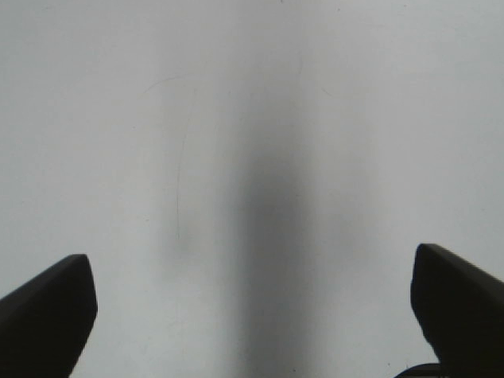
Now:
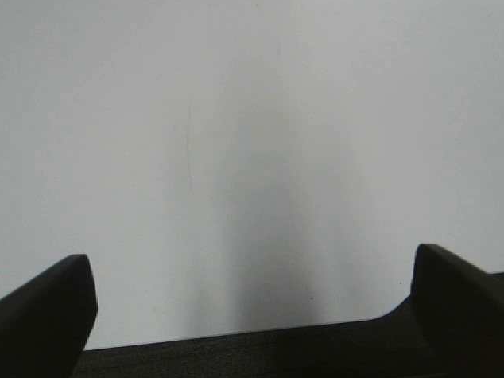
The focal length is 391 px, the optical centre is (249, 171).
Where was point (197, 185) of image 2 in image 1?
[185, 247]
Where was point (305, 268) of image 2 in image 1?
[292, 350]
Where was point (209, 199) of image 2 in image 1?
[197, 265]
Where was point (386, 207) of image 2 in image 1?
[389, 294]
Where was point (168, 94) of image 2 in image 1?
[161, 128]
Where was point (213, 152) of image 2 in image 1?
[207, 208]
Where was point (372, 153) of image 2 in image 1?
[384, 229]
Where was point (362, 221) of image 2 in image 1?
[360, 307]
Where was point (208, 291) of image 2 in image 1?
[186, 363]
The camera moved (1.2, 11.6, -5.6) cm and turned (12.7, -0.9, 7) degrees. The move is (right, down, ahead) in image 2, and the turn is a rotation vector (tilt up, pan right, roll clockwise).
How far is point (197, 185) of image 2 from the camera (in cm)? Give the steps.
In image 1: (185, 247)
Lens distortion: small
With the camera's turn undone = (185, 247) rotated by (-12.7, 0.9, -7) degrees = (203, 350)
Disparity in y = 350 - 185 = 165 px
Pixels from centre = 350 - 171 = 179 px
Depth = (focal length * move down - pixels from centre * move ahead) / disparity = (391 * 11.6 - 179 * (-5.6)) / 165 = (4535.6 - (-1002.4)) / 165 = 5538 / 165 = 33.6 cm
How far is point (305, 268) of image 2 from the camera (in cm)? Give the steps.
In image 1: (292, 350)
Lens distortion: small
With the camera's turn undone = (292, 350) rotated by (-12.7, 0.9, -7) degrees = (335, 461)
Disparity in y = 461 - 268 = 193 px
Pixels from centre = 461 - 171 = 290 px
Depth = (focal length * move down - pixels from centre * move ahead) / disparity = (391 * 11.6 - 290 * (-5.6)) / 193 = (4535.6 - (-1624)) / 193 = 6159.6 / 193 = 31.9 cm
